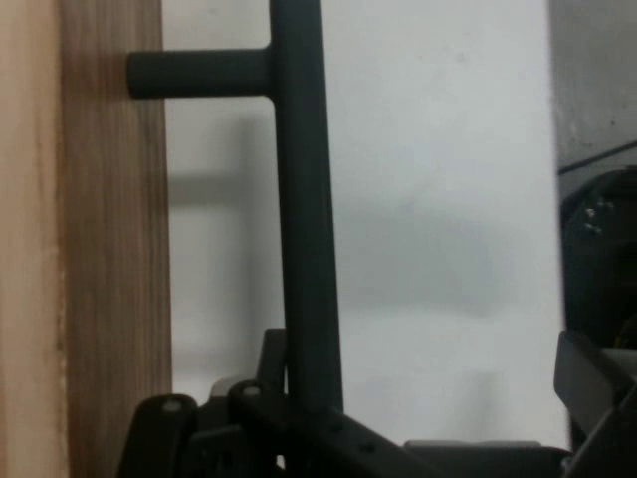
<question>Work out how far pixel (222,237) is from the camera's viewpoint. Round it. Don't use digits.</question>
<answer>twenty-five centimetres</answer>
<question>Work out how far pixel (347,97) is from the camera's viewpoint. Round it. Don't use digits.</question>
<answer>twenty-five centimetres</answer>
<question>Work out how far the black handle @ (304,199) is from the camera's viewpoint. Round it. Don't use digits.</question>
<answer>thirteen centimetres</answer>
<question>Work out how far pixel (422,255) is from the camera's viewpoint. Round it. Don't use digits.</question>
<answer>twenty-five centimetres</answer>
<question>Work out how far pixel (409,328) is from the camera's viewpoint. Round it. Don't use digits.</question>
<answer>twenty-four centimetres</answer>
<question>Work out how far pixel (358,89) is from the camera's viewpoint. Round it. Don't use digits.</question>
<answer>twenty-five centimetres</answer>
